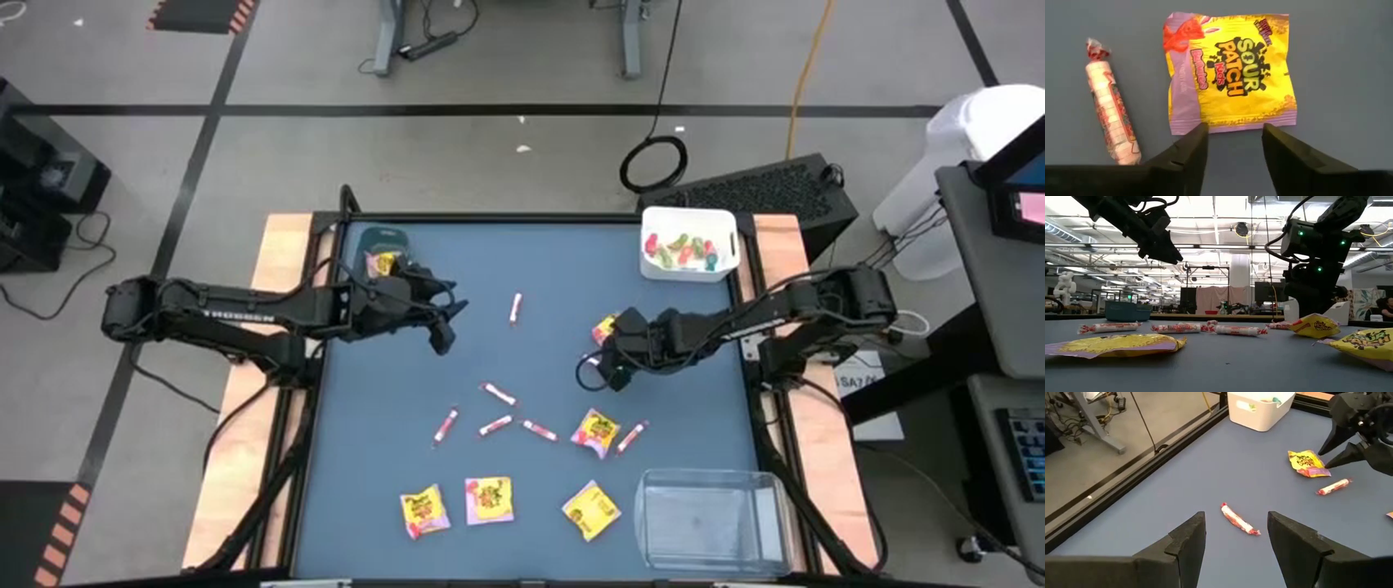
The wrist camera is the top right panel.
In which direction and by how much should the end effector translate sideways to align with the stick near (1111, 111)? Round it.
Around 7 cm to the left.
